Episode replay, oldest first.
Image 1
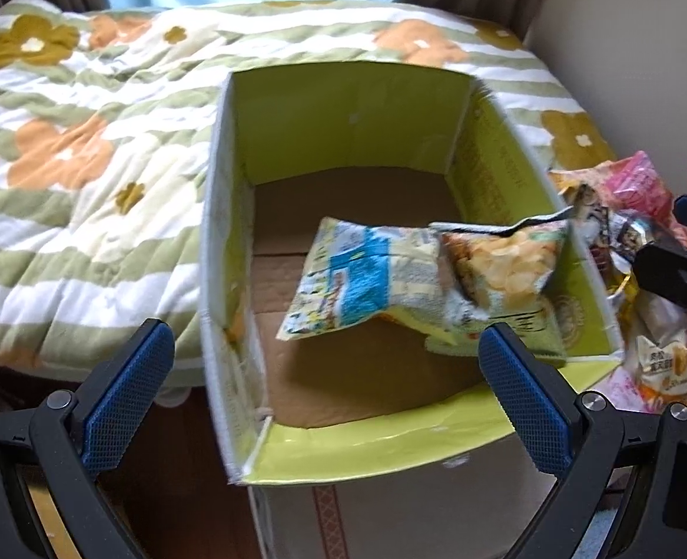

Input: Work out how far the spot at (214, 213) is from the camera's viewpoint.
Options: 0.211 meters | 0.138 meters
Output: 0.211 meters
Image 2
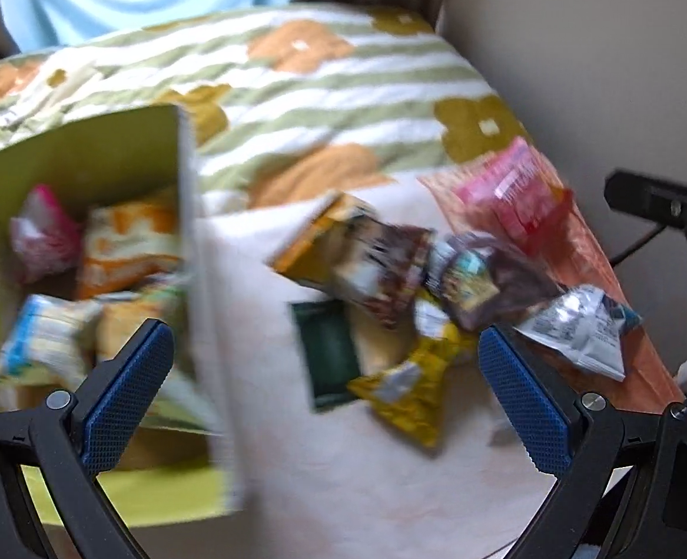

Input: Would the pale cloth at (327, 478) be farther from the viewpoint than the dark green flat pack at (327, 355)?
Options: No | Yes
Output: No
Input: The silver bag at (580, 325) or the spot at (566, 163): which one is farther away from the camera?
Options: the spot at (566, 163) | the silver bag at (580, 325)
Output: the spot at (566, 163)
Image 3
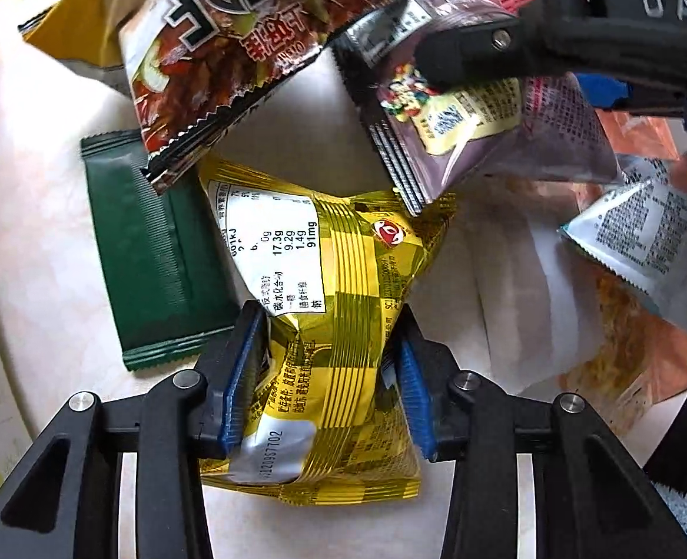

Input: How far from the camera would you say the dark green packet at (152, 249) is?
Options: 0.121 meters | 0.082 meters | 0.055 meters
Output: 0.121 meters
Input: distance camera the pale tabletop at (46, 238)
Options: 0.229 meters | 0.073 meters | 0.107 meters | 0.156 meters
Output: 0.107 meters
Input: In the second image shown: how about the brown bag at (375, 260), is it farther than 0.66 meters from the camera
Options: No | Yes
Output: No
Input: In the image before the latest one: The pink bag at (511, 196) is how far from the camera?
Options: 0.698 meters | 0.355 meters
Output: 0.355 meters
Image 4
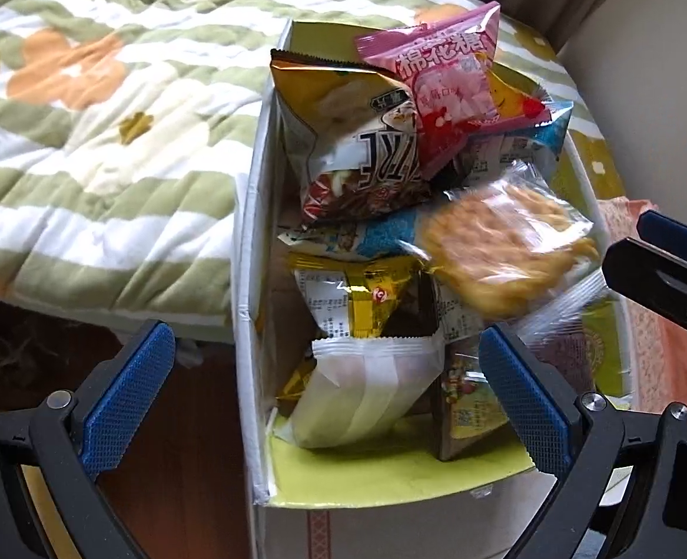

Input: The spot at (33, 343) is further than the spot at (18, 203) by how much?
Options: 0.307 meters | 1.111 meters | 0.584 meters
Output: 0.307 meters
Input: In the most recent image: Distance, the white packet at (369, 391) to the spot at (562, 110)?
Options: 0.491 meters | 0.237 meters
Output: 0.237 meters
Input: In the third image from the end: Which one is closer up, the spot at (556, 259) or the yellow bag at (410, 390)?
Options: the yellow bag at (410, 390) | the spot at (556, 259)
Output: the yellow bag at (410, 390)
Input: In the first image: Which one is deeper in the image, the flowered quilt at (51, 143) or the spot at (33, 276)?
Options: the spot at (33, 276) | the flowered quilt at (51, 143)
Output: the flowered quilt at (51, 143)
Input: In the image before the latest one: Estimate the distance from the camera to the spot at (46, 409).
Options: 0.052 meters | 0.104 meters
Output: 0.104 meters
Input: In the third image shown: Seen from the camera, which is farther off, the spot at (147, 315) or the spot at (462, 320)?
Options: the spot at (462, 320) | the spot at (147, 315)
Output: the spot at (462, 320)
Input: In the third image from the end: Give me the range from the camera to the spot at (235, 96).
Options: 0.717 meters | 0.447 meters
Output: 0.717 meters
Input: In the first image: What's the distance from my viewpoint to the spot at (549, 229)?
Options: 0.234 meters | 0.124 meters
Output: 0.234 meters
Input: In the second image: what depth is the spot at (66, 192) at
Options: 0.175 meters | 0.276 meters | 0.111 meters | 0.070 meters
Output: 0.276 meters
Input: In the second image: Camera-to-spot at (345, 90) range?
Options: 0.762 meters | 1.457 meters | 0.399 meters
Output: 0.762 meters
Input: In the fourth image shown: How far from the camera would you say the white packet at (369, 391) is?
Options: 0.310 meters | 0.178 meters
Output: 0.178 meters
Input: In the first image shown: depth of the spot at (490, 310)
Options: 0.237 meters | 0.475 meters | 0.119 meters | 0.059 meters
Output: 0.237 meters
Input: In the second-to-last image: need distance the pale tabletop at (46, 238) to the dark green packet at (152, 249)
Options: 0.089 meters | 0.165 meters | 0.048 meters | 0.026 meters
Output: 0.048 meters
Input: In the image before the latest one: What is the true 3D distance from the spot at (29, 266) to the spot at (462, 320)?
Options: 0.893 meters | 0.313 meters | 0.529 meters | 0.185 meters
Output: 0.185 meters
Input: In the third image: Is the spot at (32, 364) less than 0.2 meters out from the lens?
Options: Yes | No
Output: Yes
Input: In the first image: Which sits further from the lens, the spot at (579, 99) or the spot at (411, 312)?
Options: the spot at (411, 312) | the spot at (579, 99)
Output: the spot at (579, 99)
